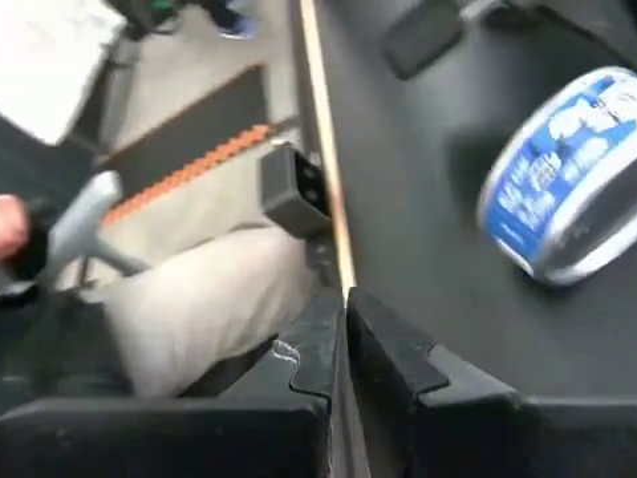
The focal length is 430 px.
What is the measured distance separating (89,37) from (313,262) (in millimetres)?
2568

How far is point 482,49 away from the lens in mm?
298

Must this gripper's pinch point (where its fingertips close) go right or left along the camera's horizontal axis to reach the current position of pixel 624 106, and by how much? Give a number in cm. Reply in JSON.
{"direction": "right", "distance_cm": 9.2}

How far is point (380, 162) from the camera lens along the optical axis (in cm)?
30.0

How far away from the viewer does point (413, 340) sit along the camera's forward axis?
0.251 feet

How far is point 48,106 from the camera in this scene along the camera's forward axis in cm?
204.9

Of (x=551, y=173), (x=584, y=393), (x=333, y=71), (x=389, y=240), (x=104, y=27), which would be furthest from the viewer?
(x=104, y=27)

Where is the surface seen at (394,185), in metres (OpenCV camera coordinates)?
(0.050, -0.035, 0.285)

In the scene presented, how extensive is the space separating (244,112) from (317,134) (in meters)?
1.50

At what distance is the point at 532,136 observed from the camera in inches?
5.99

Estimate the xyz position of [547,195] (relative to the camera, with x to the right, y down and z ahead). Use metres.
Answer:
(0.076, -0.014, 0.145)

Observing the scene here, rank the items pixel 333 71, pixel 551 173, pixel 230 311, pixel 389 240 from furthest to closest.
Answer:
pixel 230 311 > pixel 333 71 > pixel 389 240 > pixel 551 173

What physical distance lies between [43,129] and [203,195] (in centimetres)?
99.8

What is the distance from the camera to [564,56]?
26.2cm

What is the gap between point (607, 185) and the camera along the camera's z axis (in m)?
0.14

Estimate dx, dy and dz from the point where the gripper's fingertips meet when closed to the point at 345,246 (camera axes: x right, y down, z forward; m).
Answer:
(0.009, -0.013, 0.173)

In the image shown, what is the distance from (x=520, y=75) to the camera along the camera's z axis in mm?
272

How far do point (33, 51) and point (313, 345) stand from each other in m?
2.55

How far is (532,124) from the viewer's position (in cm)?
15.4

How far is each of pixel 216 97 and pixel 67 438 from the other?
2038mm

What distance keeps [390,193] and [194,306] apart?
48.5 centimetres

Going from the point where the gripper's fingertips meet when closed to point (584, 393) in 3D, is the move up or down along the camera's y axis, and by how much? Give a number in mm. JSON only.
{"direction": "down", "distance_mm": 48}

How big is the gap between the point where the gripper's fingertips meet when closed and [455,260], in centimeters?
14.8

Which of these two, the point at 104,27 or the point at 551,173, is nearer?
the point at 551,173

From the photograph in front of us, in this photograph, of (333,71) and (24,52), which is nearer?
(333,71)

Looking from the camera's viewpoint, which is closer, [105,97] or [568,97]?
[568,97]

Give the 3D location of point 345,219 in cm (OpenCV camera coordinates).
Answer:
(1.8, -1.3, 29.4)
